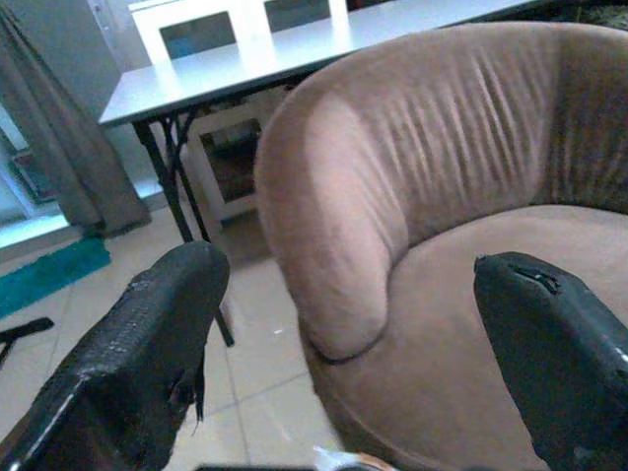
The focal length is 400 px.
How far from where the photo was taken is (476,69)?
772 mm

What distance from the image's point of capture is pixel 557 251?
68.7cm

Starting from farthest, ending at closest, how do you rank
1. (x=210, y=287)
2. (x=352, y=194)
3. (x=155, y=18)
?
(x=155, y=18)
(x=352, y=194)
(x=210, y=287)

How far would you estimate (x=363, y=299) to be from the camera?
0.576 meters

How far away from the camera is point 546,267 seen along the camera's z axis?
0.452ft

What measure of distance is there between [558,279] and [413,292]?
25.45 inches

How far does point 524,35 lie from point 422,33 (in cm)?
19.7

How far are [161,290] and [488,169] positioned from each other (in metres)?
0.819

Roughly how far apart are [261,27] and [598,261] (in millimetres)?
1223

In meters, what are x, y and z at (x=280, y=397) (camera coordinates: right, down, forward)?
(-0.086, 0.417, 1.033)

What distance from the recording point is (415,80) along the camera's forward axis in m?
0.753

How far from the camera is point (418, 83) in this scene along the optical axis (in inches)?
29.64

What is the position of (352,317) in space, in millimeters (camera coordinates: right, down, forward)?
(54, 116, 565)

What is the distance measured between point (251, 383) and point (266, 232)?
0.665 metres

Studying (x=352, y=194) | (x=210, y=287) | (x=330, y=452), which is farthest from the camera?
(x=352, y=194)

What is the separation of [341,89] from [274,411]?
77.0cm

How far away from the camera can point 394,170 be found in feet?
2.397

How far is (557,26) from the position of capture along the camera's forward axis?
77.7 cm

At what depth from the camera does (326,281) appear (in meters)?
0.538

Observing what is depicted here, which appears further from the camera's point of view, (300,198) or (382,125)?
(382,125)

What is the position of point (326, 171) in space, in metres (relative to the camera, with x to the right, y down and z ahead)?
(0.019, -0.095, 0.604)

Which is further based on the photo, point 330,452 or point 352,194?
point 352,194

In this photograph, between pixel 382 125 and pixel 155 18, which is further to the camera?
pixel 155 18
